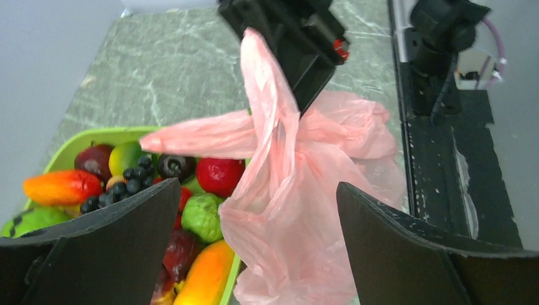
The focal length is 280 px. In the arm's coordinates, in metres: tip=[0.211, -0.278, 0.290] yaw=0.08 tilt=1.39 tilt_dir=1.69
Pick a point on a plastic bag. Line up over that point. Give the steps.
Plastic bag: at (286, 192)
Spot straight below the gripper: (277, 216)
Gap right in the picture ≈ 0.008 m
Gap up in the picture ≈ 0.016 m
Picture right, in the arm's axes = (cos(yaw), sin(yaw)) = (cos(0.08), sin(0.08)) = (0.997, 0.080)
Picture up, in the arm's axes = (-sin(yaw), cos(yaw)) = (-0.080, 0.997)
Move = gap right · picture right + gap up · picture up = 0.008 · (0.997, 0.080) + 0.016 · (-0.080, 0.997) = (0.007, 0.017) m
New position = tip + move = (0.211, -0.278) + (0.007, 0.017) = (0.218, -0.261) m
Distance to move = √(0.007² + 0.017²) = 0.018 m
Lined up before moving (within 0.02 m)? 0.018 < 0.02, so yes
